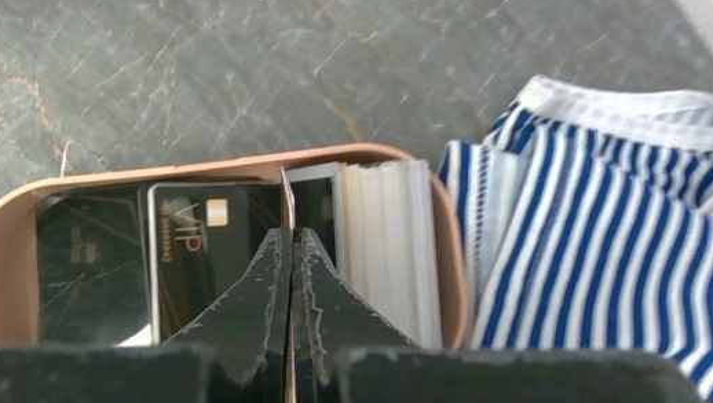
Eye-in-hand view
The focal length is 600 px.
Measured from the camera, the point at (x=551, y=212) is 260mm away.
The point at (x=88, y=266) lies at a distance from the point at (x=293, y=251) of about 151mm.
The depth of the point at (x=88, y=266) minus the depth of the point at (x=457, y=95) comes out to -52mm.
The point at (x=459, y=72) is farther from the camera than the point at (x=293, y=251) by 166mm.
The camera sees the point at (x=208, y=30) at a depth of 267mm.
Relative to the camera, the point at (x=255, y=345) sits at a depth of 77mm.
